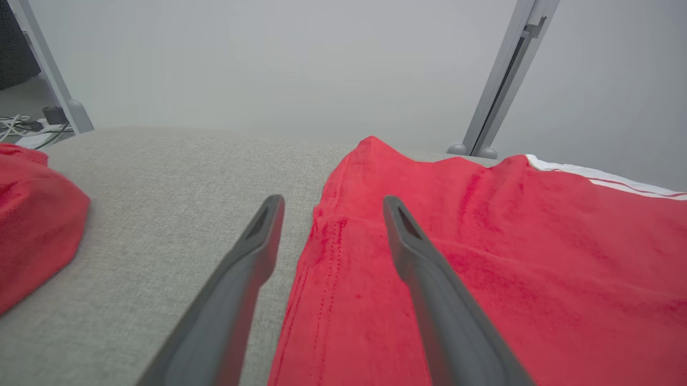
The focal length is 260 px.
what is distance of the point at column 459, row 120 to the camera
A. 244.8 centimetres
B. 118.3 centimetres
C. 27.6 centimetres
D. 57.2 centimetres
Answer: D. 57.2 centimetres
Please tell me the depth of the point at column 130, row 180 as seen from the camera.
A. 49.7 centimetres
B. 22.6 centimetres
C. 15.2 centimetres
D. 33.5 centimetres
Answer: B. 22.6 centimetres
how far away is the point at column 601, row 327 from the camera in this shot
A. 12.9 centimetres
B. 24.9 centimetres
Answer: A. 12.9 centimetres
